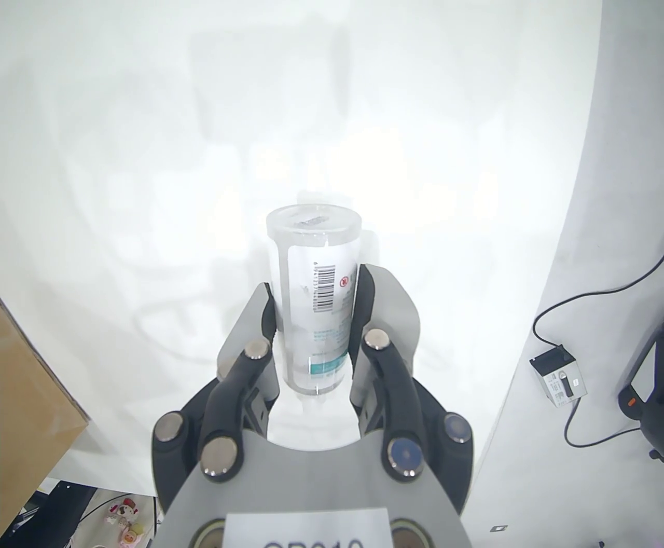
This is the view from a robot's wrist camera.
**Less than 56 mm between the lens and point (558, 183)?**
no

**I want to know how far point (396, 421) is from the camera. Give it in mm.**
64 mm, roughly.

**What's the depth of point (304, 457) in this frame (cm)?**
Approximately 6.1 cm.

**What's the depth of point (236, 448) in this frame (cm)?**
Somewhere near 6.1 cm.

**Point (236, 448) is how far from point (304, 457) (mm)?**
Best guess: 16 mm.

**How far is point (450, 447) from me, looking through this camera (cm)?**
I'd estimate 6.2 cm.

